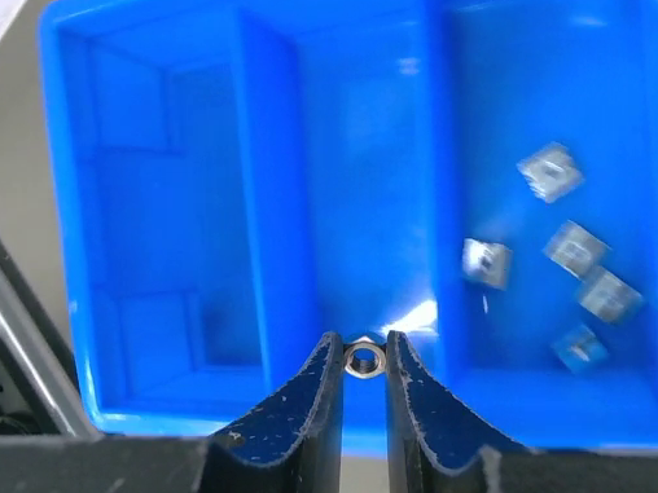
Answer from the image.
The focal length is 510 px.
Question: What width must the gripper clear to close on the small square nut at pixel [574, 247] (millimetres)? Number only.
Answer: 21

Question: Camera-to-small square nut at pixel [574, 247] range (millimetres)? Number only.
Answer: 231

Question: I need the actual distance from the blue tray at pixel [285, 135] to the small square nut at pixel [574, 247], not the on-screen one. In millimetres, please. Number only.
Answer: 151

